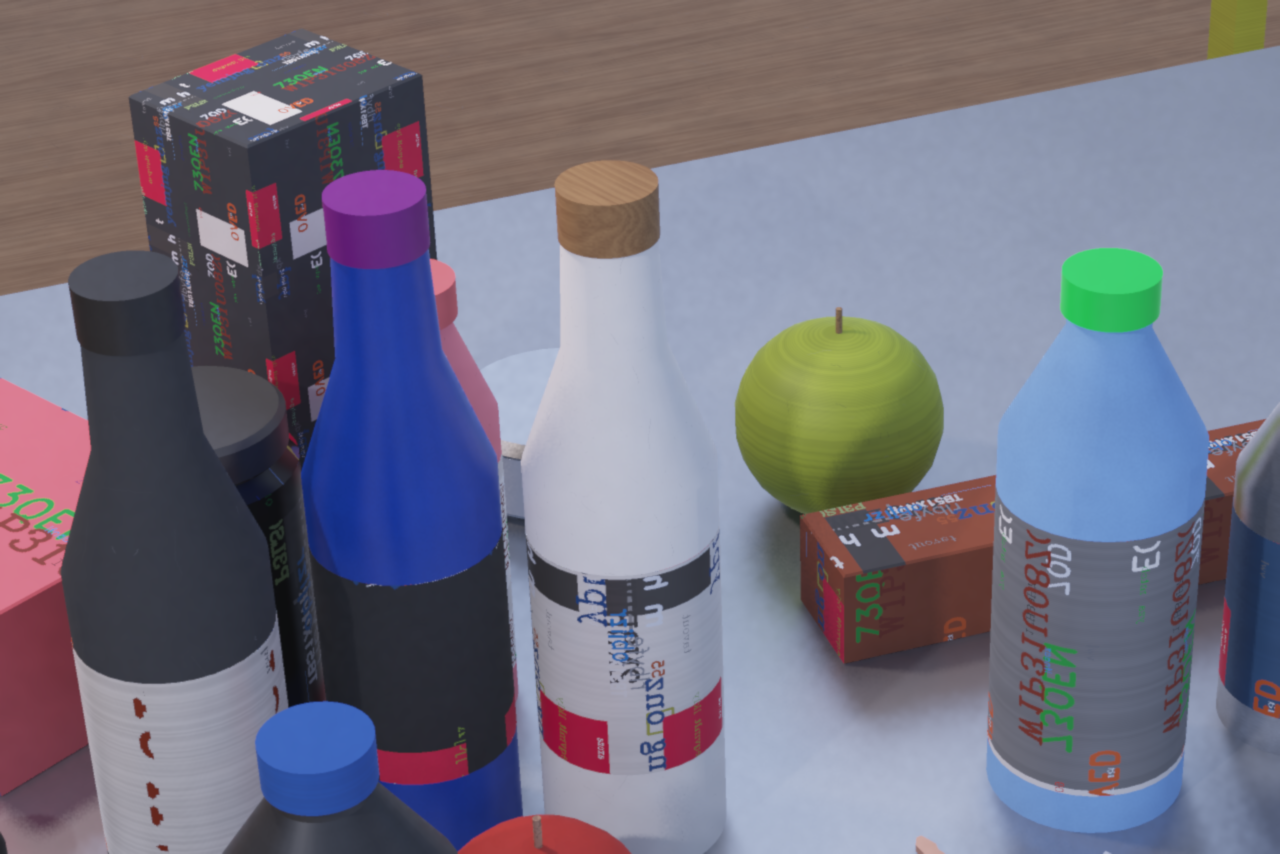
Prompt: Looking at the bottle near (1096,562), how wide is it?
Response: 2.5in

Prompt: What's the distance to the bottle near (1096,562) from the camera position?
Response: 33.6in

